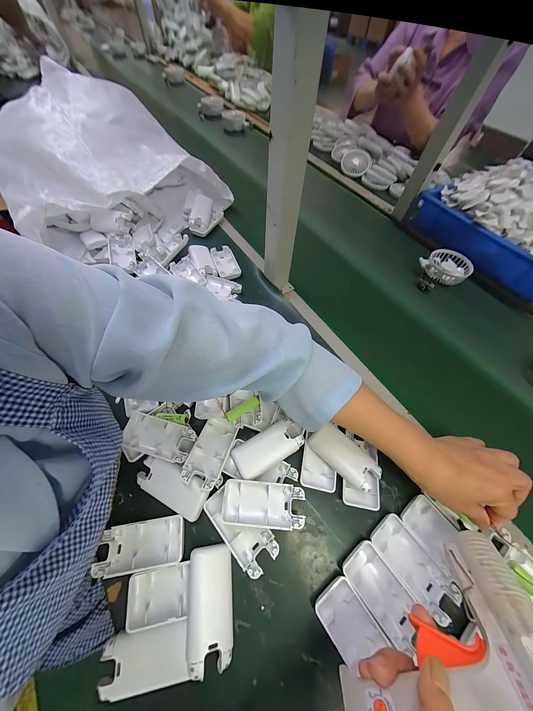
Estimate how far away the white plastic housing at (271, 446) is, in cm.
31.3
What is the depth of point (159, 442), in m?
0.31
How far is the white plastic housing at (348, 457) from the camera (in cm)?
31.6
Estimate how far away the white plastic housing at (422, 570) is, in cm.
26.9
